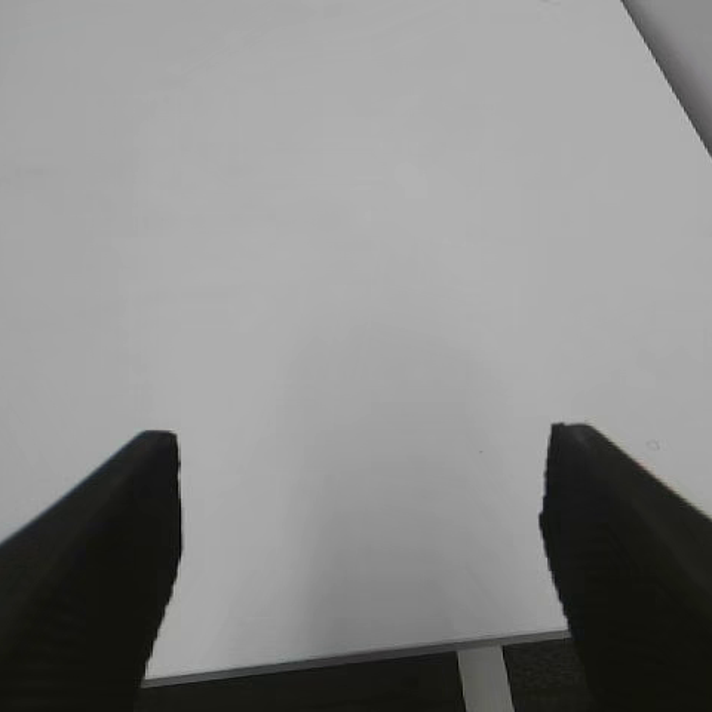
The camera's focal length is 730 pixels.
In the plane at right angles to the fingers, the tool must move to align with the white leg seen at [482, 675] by 5.6 cm right and 21.3 cm down.
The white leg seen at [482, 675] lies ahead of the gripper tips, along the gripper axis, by 14.2 cm.
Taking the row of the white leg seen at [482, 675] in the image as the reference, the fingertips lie above it.
